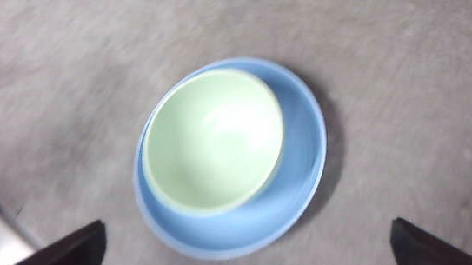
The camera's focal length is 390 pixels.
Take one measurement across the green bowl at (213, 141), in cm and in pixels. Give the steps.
Physical size: about 13.0 cm
Edges: (212, 70), (212, 214)
Size in the image = 214 - 70 = 144 px
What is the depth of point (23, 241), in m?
0.461
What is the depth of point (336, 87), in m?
0.376
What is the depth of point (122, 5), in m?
0.528
